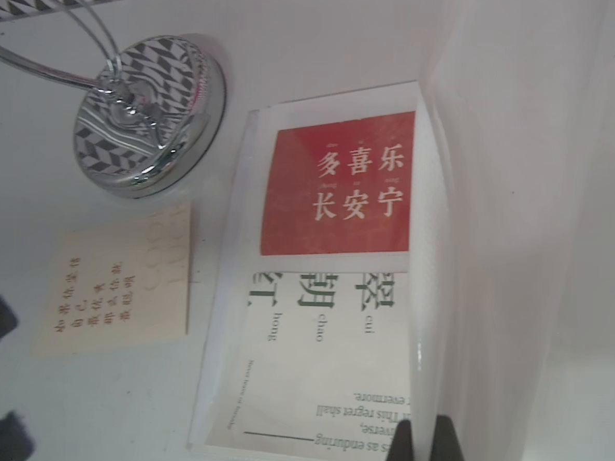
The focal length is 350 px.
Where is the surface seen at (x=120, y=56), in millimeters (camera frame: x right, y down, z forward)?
(-171, -156, 386)

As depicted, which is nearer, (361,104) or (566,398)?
(566,398)

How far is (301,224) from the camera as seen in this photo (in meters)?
0.27

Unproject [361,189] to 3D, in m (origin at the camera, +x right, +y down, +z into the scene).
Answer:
(0.042, -0.028, 0.255)

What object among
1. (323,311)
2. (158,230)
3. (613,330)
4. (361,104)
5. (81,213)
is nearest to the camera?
(613,330)

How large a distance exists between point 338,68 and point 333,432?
0.26m

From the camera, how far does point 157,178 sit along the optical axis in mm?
346

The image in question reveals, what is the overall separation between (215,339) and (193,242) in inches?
3.11

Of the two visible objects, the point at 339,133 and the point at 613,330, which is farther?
the point at 339,133

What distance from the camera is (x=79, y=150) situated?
381 millimetres

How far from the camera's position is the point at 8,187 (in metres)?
0.45

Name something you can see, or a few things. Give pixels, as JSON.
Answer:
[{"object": "chrome glass stand", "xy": [148, 113]}, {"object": "translucent album page", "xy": [499, 183]}]

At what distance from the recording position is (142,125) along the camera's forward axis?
354mm

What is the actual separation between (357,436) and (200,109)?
28.7 cm

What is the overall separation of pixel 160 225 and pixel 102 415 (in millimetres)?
141

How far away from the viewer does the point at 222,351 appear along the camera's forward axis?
0.27 metres

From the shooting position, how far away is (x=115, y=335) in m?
0.32

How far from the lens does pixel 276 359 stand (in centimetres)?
24.7
